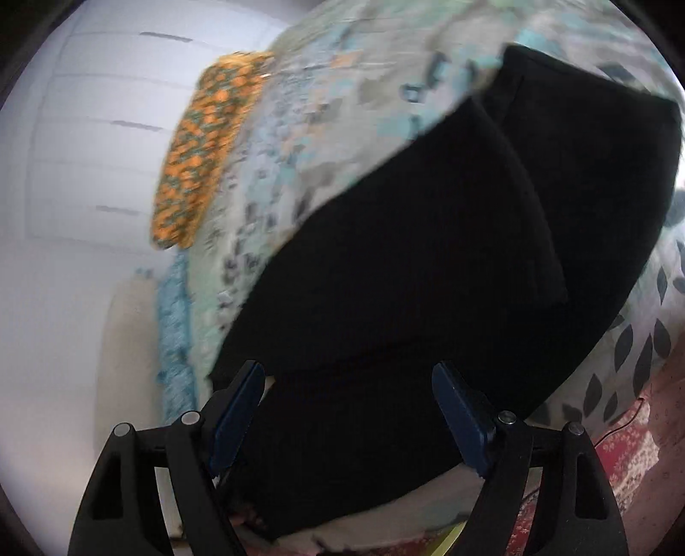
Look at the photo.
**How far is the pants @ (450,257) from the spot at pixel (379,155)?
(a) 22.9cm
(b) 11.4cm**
(b)

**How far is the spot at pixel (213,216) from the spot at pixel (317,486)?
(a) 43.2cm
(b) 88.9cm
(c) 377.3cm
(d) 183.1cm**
(b)

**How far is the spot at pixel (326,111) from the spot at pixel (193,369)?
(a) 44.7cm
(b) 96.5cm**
(b)

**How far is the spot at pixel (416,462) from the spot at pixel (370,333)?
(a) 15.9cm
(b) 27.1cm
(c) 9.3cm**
(c)

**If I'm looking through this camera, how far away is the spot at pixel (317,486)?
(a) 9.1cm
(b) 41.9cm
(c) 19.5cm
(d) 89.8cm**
(c)

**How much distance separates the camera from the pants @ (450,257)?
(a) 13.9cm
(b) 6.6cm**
(a)

